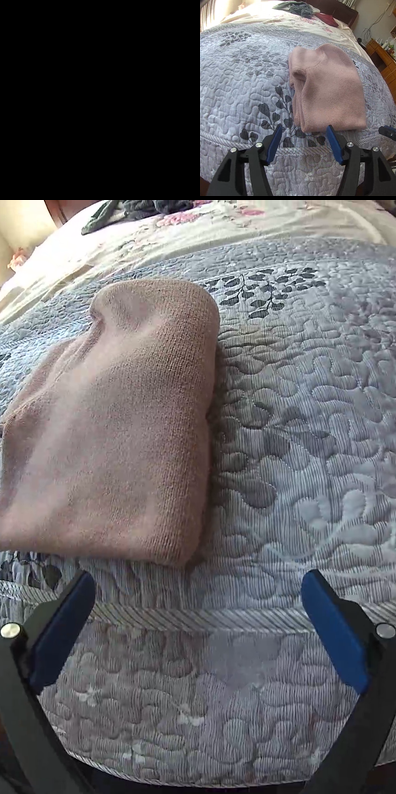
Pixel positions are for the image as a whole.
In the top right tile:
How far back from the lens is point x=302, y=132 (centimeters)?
about 19.6 cm

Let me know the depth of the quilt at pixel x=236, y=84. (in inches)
about 7.7 in

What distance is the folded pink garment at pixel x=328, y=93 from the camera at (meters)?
about 0.212 m

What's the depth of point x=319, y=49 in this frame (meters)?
about 0.302 m

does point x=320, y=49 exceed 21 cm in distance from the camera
yes

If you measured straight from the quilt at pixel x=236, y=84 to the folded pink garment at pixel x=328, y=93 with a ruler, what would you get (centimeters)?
about 22.9 cm

